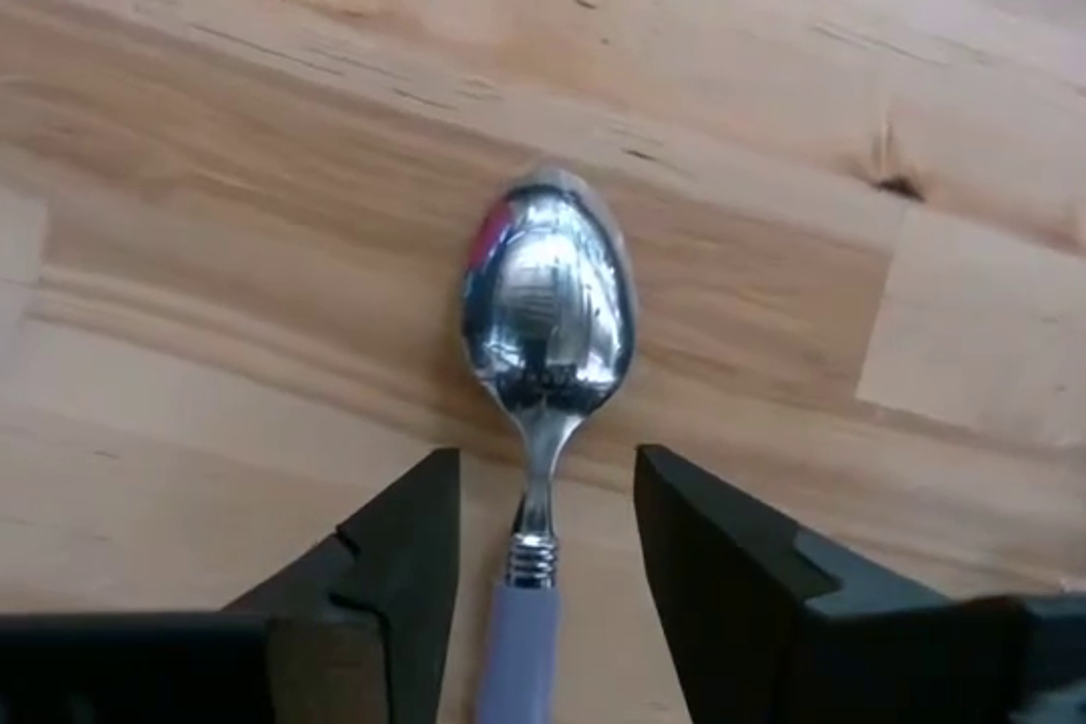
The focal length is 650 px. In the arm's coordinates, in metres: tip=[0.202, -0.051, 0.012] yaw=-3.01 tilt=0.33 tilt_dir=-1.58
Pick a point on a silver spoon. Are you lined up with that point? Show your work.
Silver spoon: pixel (544, 302)
Spot straight below the gripper: (541, 454)
Offset right in the picture ≈ 0.001 m
Offset up in the picture ≈ 0.029 m
Picture right, in the arm's axes = (cos(yaw), sin(yaw)) = (cos(-3.01), sin(-3.01)) = (-0.991, -0.131)
Picture up, in the arm's axes = (-sin(yaw), cos(yaw)) = (0.131, -0.991)
Move = offset right × picture right + offset up × picture up = 0.001 × (-0.991, -0.131) + 0.029 × (0.131, -0.991) = (0.003, -0.029) m
New position = tip + move = (0.202, -0.051) + (0.003, -0.029) = (0.205, -0.080) m
Distance to move = √(0.003² + (-0.029)²) = 0.029 m
Lined up (within 0.02 m)? 0.029 ≥ 0.02, so no
